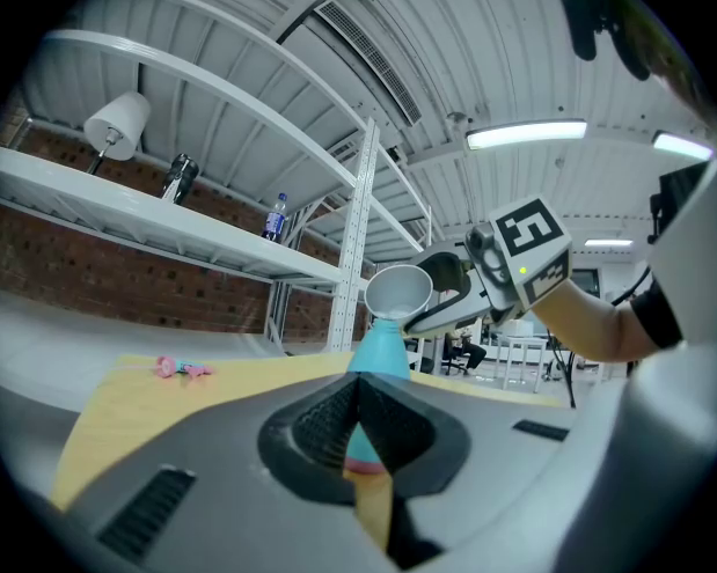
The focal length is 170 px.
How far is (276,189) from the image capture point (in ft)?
2.640

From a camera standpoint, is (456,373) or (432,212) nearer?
(456,373)

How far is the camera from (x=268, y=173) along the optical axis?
2.249ft

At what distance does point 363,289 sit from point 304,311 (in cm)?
69.3

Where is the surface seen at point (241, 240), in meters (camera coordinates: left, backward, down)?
(0.281, -0.369, -0.112)

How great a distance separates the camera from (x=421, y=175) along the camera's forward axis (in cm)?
218.5

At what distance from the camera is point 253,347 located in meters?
0.708

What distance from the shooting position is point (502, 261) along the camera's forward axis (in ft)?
0.481

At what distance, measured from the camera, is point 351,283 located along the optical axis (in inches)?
27.26

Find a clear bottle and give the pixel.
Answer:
(273, 217)

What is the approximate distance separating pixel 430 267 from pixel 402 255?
1.316 meters

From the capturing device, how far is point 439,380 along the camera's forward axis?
15.18 inches

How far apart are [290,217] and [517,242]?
118.7cm

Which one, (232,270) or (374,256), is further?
(374,256)

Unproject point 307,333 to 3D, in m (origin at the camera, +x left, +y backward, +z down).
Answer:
(0.392, -1.292, 0.366)

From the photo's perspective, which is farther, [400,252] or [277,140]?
[400,252]

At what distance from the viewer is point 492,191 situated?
209.7 cm

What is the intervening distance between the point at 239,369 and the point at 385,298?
30.6 cm
